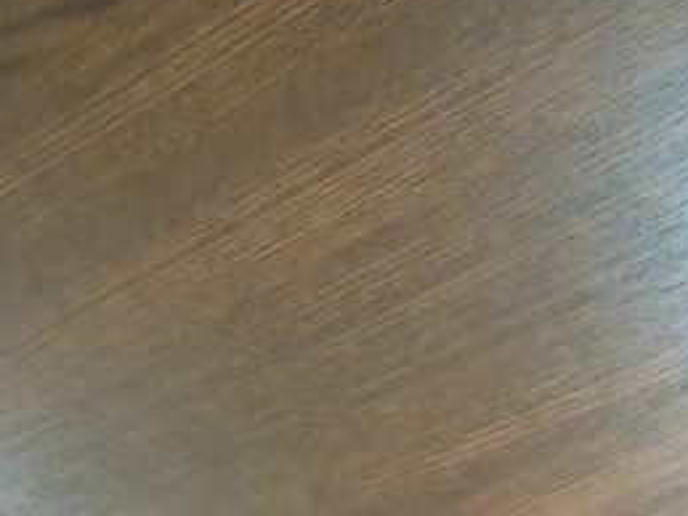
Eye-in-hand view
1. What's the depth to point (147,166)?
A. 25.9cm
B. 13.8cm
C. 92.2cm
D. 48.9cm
A
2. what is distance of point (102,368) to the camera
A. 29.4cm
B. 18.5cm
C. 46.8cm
A
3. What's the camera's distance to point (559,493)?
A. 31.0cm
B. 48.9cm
A
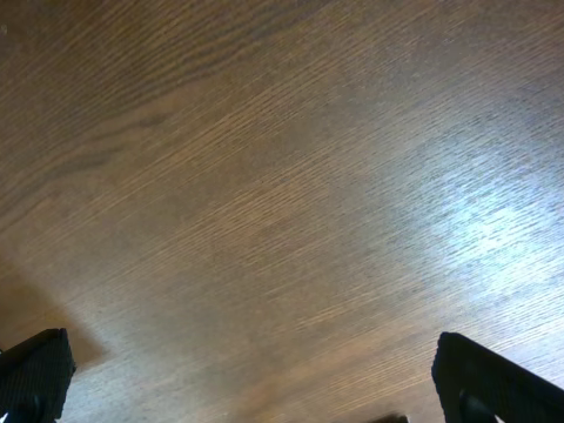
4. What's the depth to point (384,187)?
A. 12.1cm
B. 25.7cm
B
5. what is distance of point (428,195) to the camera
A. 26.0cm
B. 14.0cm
A
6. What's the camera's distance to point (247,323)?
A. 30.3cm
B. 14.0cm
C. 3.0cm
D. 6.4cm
A
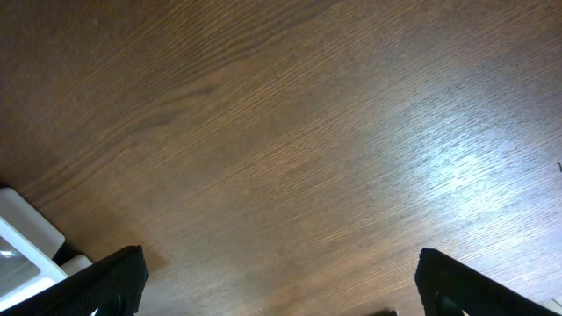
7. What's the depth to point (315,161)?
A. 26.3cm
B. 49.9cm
A
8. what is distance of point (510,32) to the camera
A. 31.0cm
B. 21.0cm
B
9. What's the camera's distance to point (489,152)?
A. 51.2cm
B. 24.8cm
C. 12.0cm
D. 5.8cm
B
